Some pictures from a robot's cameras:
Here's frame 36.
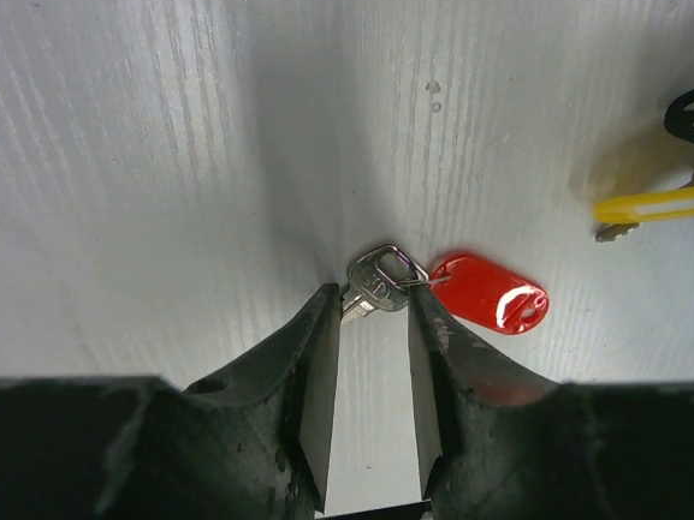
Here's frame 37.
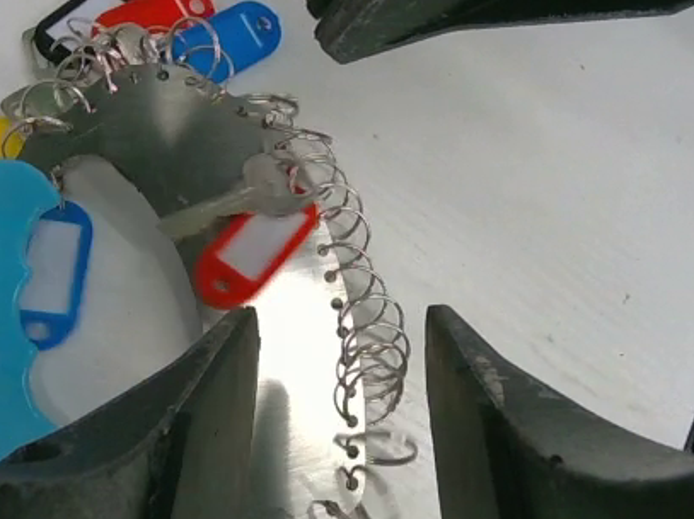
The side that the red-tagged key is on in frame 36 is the right.
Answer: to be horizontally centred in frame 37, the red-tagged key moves right.
